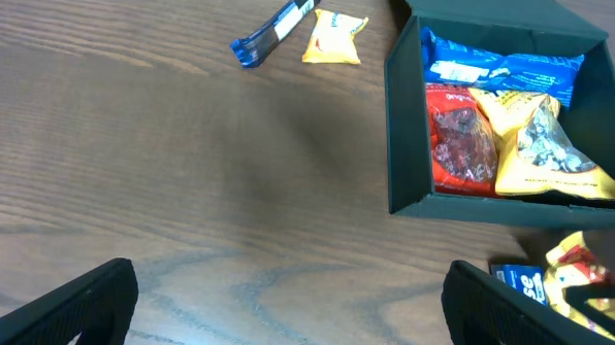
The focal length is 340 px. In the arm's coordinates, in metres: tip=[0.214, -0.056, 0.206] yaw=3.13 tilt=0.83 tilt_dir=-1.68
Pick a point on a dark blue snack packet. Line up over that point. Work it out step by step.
Dark blue snack packet: at (251, 47)
Going straight down, the gripper lands at: (259, 284)
Offset right in the image: about -0.020 m
Offset up in the image: about 0.235 m
Image right, in the arm's axes = (cos(yaw), sin(yaw)) = (cos(3.13), sin(3.13)) = (-1.000, 0.012)
Image up, in the arm's axes = (-sin(yaw), cos(yaw)) = (-0.012, -1.000)
Move = offset right * image right + offset up * image up = -0.020 * (-1.000, 0.012) + 0.235 * (-0.012, -1.000) = (0.017, -0.235) m
Goal = tip + move = (0.214, -0.056) + (0.017, -0.235) = (0.231, -0.291) m
Length of the move = sqrt(0.017^2 + (-0.235)^2) = 0.236 m
Lined up before moving (within 0.02 m)? 0.236 >= 0.02, so no
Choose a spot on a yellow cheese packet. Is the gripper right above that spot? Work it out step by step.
Yellow cheese packet: at (331, 47)
Going straight down, the gripper lands at: (259, 284)
Offset right in the image: about 0.067 m
Offset up in the image: about 0.242 m
Image right, in the arm's axes = (cos(yaw), sin(yaw)) = (cos(3.13), sin(3.13)) = (-1.000, 0.012)
Image up, in the arm's axes = (-sin(yaw), cos(yaw)) = (-0.012, -1.000)
Move = offset right * image right + offset up * image up = 0.067 * (-1.000, 0.012) + 0.242 * (-0.012, -1.000) = (-0.070, -0.241) m
Goal = tip + move = (0.214, -0.056) + (-0.070, -0.241) = (0.144, -0.297) m
Length of the move = sqrt((-0.070)^2 + (-0.241)^2) = 0.251 m
Lined up (within 0.02 m)? 0.251 >= 0.02, so no
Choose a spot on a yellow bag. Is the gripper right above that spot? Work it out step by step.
Yellow bag: at (543, 166)
Going straight down, the gripper lands at: (259, 284)
Offset right in the image: about 0.249 m
Offset up in the image: about 0.101 m
Image right, in the arm's axes = (cos(yaw), sin(yaw)) = (cos(3.13), sin(3.13)) = (-1.000, 0.012)
Image up, in the arm's axes = (-sin(yaw), cos(yaw)) = (-0.012, -1.000)
Move = offset right * image right + offset up * image up = 0.249 * (-1.000, 0.012) + 0.101 * (-0.012, -1.000) = (-0.250, -0.098) m
Goal = tip + move = (0.214, -0.056) + (-0.250, -0.098) = (-0.036, -0.154) m
Length of the move = sqrt((-0.250)^2 + (-0.098)^2) = 0.269 m
Lined up (within 0.02 m)? 0.269 >= 0.02, so no
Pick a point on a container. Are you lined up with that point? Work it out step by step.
Container: at (483, 10)
Going straight down, the gripper lands at: (259, 284)
Offset right in the image: about 0.211 m
Offset up in the image: about 0.259 m
Image right, in the arm's axes = (cos(yaw), sin(yaw)) = (cos(3.13), sin(3.13)) = (-1.000, 0.012)
Image up, in the arm's axes = (-sin(yaw), cos(yaw)) = (-0.012, -1.000)
Move = offset right * image right + offset up * image up = 0.211 * (-1.000, 0.012) + 0.259 * (-0.012, -1.000) = (-0.214, -0.256) m
Goal = tip + move = (0.214, -0.056) + (-0.214, -0.256) = (0.000, -0.312) m
Length of the move = sqrt((-0.214)^2 + (-0.256)^2) = 0.334 m
Lined up (within 0.02 m)? 0.334 >= 0.02, so no
